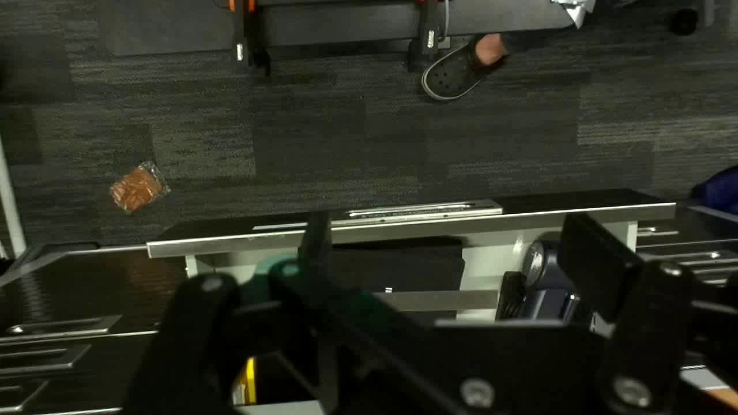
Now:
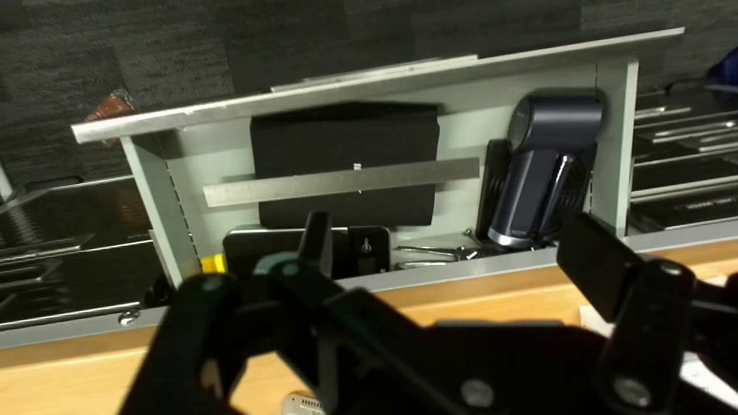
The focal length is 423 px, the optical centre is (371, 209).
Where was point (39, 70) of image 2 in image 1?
[75, 139]
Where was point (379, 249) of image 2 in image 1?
hidden
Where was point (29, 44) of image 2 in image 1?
[70, 115]
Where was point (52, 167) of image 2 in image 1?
[69, 228]
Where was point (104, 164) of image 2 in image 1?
[120, 229]
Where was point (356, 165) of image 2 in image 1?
[388, 288]
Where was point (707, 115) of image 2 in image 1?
[694, 242]
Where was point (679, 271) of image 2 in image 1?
on the gripper
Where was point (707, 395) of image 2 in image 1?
on the gripper
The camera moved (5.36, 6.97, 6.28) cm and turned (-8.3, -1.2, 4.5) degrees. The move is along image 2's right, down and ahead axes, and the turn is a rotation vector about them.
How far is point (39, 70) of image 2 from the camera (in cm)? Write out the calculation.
In image 1: (75, 139)
Lens distortion: small
With the camera's turn undone = (75, 139) rotated by (8.3, 1.2, -4.5) degrees = (72, 100)
Disparity in x = 72 - 39 = 33 px
Pixels from centre = 72 - 371 = -299 px
Depth = (focal length * move right - pixels from centre * move ahead) / disparity = (423 * 5.36 - (-299) * 6.28) / 33 = (2267.28 - (-1877.72)) / 33 = 4145 / 33 = 125.6 cm
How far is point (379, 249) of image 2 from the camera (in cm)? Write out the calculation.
In image 1: hidden, so can't triangulate
Depth: about 53.2 cm
